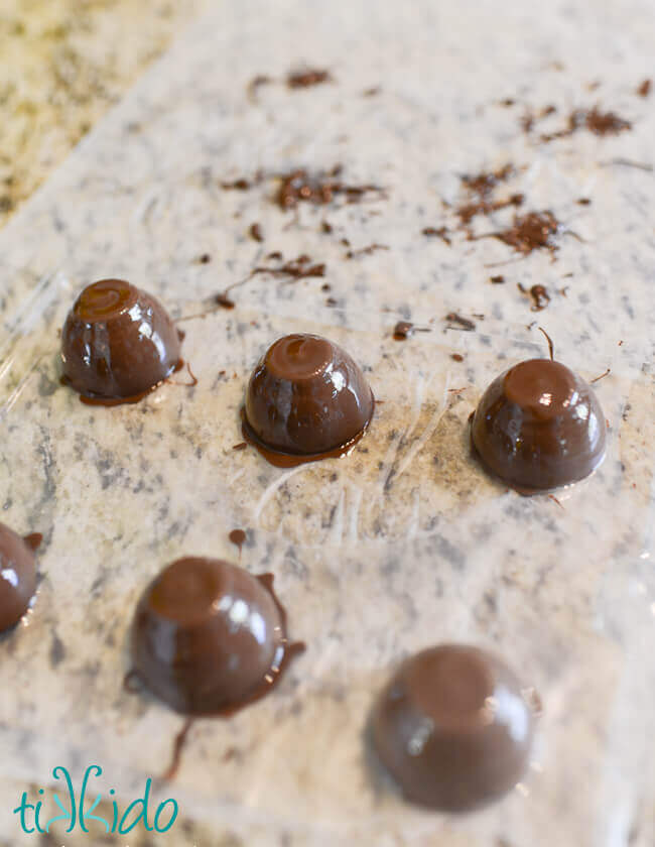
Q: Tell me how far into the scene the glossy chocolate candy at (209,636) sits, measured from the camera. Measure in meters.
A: 0.220 meters.
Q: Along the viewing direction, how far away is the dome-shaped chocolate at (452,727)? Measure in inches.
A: 8.1 inches.
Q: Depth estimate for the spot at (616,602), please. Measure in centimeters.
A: 23.7 centimeters.
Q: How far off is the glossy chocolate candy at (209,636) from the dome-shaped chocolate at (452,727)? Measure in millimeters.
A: 48 millimeters.
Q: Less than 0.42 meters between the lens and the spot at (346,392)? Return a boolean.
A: True
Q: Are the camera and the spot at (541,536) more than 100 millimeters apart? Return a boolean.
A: True
